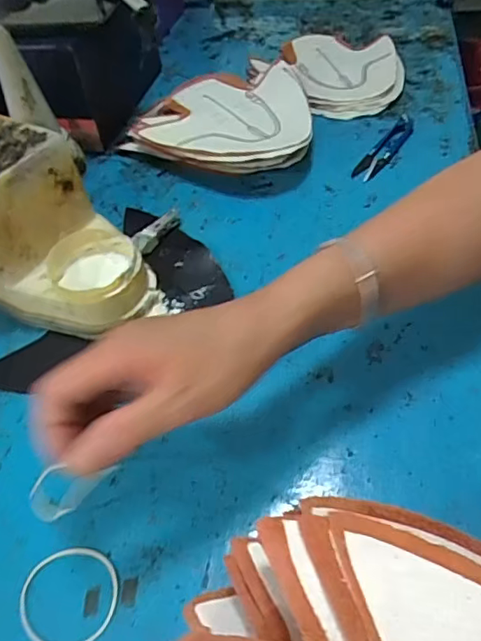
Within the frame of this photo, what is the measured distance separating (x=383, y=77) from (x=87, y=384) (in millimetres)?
541

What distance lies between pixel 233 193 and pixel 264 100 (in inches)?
4.87

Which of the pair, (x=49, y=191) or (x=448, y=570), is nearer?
(x=448, y=570)

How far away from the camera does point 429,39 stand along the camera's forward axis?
2.353ft

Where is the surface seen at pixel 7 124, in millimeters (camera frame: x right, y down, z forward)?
(-180, -151, 402)

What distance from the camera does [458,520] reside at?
295mm

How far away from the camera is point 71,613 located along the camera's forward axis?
0.280 m

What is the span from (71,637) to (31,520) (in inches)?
2.80

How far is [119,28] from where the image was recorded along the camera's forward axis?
0.568m

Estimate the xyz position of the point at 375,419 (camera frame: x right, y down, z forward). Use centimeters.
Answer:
(8.8, 6.4, 33.8)

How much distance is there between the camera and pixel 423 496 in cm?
30.5

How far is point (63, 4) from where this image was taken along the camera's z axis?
1.851 feet

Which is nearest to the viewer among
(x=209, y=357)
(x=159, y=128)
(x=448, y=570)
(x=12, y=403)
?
(x=448, y=570)

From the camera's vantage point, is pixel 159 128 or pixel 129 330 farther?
pixel 159 128

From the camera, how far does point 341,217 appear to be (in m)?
0.476

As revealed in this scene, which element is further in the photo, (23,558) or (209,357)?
(23,558)

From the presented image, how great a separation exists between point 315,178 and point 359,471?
0.302 m

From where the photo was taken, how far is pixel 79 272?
41.9cm

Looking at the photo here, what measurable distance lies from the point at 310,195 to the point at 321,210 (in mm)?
23

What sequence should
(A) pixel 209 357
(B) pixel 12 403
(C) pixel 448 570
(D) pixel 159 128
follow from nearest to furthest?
(C) pixel 448 570 < (A) pixel 209 357 < (B) pixel 12 403 < (D) pixel 159 128

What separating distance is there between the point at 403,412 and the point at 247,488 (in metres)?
0.112

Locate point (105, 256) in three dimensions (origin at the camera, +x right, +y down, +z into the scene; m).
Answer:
(-0.110, -0.052, 0.425)

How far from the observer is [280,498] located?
1.023 feet
